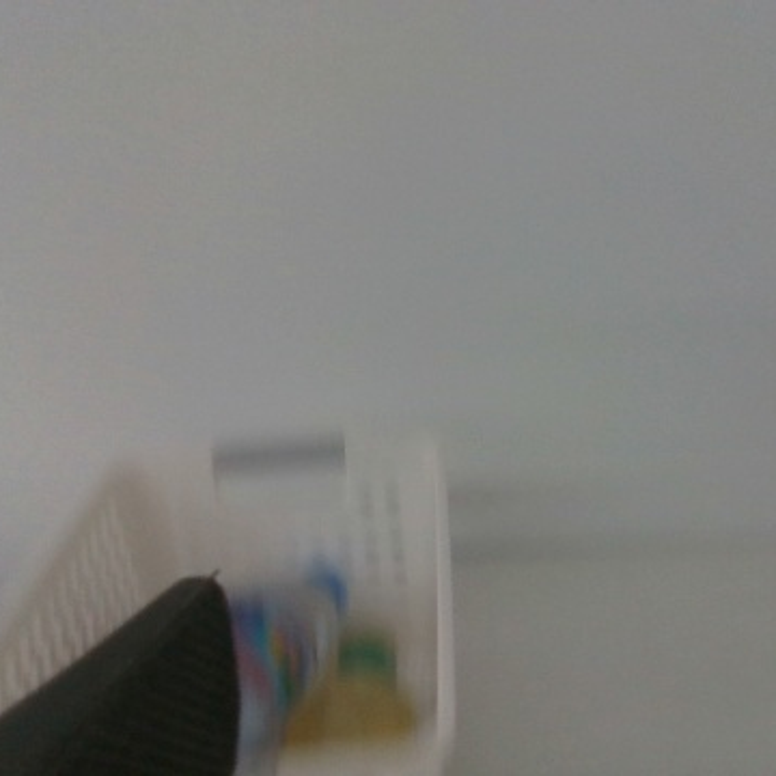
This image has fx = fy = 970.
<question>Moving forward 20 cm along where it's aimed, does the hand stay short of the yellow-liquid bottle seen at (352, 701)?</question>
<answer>yes</answer>
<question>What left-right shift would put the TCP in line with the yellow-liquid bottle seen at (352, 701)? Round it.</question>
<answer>Close to 0.08 m left.</answer>
